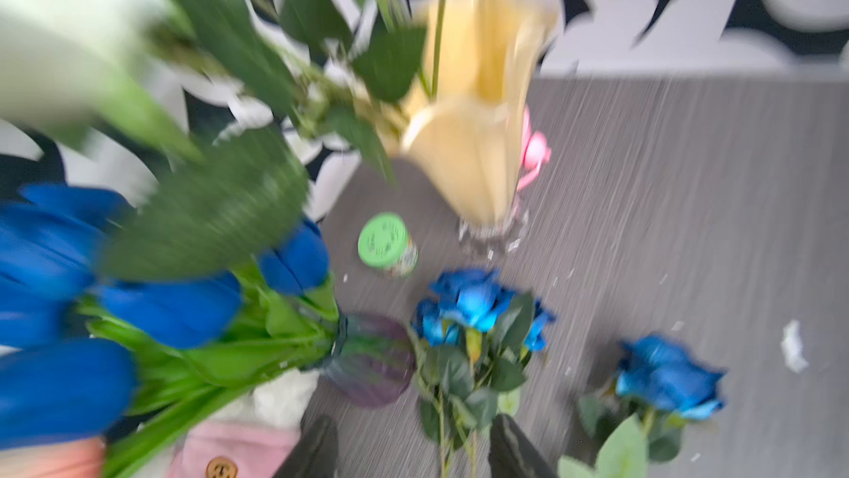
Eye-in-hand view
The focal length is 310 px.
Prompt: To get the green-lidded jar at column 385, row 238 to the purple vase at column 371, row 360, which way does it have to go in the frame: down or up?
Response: down

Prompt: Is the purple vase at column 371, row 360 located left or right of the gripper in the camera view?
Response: left

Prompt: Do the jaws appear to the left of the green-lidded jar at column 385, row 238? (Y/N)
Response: N.

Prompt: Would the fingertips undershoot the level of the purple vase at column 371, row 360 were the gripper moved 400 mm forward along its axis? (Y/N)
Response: N.

